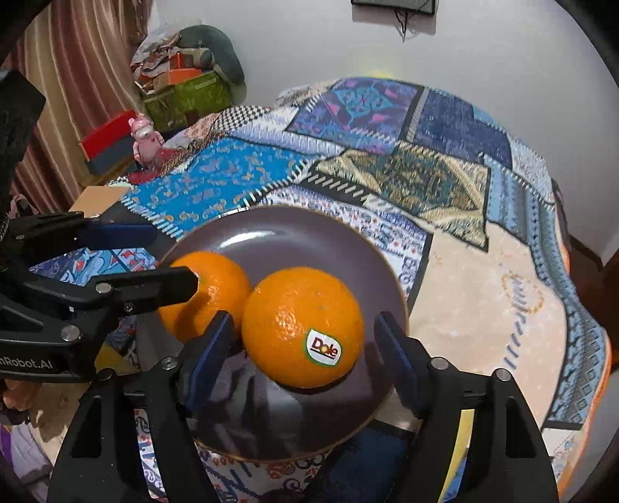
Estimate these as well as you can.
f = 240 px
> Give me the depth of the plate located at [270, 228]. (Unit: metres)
It's roughly 0.202 m from the lens.
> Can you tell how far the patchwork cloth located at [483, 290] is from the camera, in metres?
That's 0.157 m.
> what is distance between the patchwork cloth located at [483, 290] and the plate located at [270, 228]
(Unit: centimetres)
The distance is about 19.2 cm.
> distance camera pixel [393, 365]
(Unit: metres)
Its depth is about 0.084 m.
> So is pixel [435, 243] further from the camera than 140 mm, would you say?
Yes.
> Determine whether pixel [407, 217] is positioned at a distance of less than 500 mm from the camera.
Yes.
